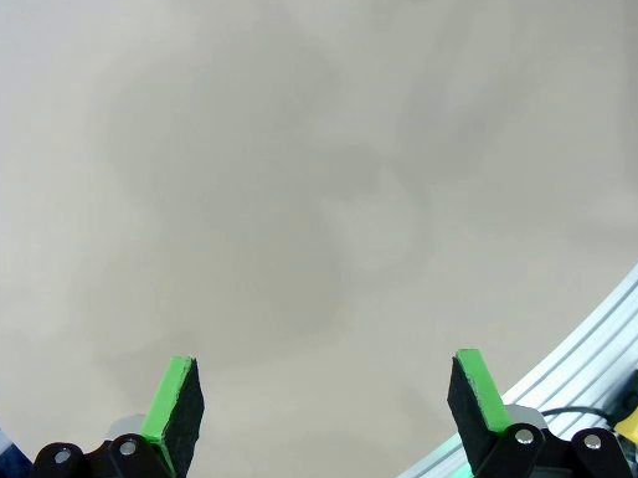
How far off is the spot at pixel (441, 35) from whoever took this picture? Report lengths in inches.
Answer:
~10.8 in.
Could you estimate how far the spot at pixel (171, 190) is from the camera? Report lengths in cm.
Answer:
~30.0 cm.
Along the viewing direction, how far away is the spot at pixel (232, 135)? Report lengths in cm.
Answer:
~29.2 cm.
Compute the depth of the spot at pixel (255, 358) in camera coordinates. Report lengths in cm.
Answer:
~31.5 cm.
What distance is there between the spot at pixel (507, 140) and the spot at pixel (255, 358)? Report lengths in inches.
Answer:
~9.2 in.
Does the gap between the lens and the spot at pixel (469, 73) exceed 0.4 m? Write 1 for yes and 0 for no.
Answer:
0
